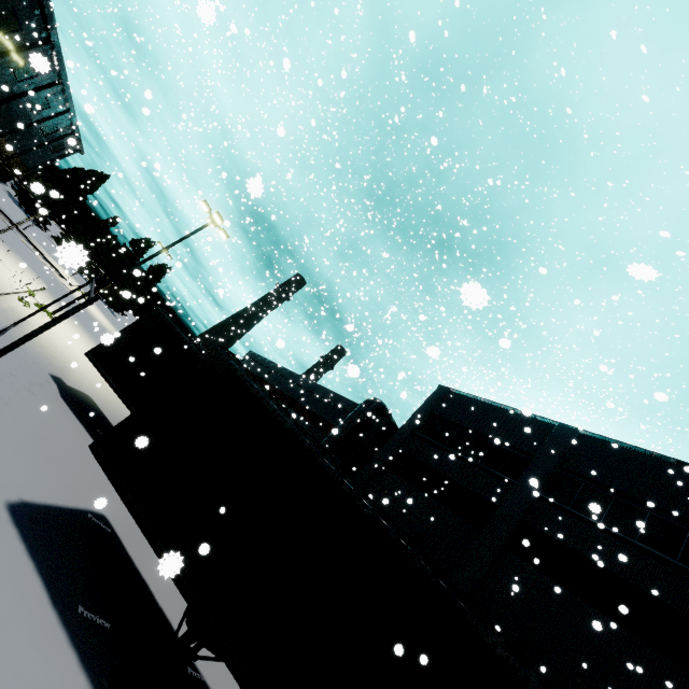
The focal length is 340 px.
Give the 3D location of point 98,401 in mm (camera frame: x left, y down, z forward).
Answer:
(10047, 2308, 14070)

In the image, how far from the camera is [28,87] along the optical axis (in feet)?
151

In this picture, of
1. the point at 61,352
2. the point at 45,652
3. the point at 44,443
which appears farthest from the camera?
the point at 61,352

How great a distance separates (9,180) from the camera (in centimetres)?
6800

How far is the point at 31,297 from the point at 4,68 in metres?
45.7

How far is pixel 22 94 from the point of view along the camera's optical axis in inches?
1822

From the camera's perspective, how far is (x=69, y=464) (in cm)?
820

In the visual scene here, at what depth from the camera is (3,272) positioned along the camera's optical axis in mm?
15086

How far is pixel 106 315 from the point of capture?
45094 millimetres

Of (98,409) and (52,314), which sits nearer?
(98,409)

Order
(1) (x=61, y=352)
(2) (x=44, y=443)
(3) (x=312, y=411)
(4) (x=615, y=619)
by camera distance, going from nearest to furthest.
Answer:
(2) (x=44, y=443), (4) (x=615, y=619), (1) (x=61, y=352), (3) (x=312, y=411)

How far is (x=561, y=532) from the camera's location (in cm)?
1421

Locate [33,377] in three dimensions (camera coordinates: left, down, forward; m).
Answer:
(9.01, 0.95, 9.99)

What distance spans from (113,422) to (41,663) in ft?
36.2

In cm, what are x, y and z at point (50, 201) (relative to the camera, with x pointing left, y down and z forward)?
(5283, -2559, 6181)

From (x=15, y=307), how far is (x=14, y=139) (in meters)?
67.4

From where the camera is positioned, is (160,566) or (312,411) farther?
(312,411)

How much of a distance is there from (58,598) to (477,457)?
1818cm

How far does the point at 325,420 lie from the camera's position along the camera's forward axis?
28141 mm

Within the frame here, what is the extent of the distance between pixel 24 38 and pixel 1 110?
15.4 m

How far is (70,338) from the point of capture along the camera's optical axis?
712 inches

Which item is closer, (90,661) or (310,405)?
(90,661)

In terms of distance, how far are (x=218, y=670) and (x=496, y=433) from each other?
1670cm
